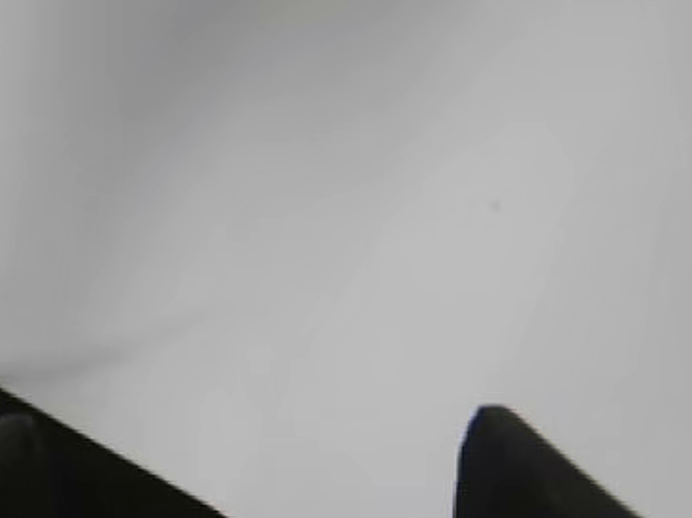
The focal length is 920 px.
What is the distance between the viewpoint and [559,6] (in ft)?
0.98

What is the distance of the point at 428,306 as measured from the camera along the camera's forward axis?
306 mm

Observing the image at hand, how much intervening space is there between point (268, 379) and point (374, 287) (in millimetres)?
49

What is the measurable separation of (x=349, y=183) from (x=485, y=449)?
0.21 metres

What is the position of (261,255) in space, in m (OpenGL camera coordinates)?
(-0.029, 0.001, -0.316)

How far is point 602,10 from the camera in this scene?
29.7cm

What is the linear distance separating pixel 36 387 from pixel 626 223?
210 mm

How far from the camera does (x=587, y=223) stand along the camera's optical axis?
298 mm

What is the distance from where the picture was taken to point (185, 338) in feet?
1.05

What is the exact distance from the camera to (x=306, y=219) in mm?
314

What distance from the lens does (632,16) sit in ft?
0.97

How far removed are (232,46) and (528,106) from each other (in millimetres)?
101

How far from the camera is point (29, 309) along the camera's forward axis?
1.086 ft

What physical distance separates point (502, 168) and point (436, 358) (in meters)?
0.07

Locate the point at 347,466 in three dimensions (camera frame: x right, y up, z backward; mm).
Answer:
(1, -70, -310)

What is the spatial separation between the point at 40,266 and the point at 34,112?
56 mm

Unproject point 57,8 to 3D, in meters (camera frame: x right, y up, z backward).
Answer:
(-0.104, 0.090, -0.330)

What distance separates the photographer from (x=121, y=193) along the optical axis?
32.5 centimetres
